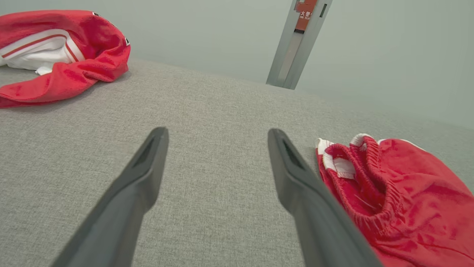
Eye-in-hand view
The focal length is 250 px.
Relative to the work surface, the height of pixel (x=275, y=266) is 0.0 cm.
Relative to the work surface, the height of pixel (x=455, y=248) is 3.4 cm.
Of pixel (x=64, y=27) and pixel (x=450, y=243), pixel (x=64, y=27) is higher.
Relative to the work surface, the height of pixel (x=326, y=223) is 14.1 cm.
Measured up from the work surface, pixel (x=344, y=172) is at 1.6 cm.
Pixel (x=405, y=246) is 2.8 cm above the work surface.
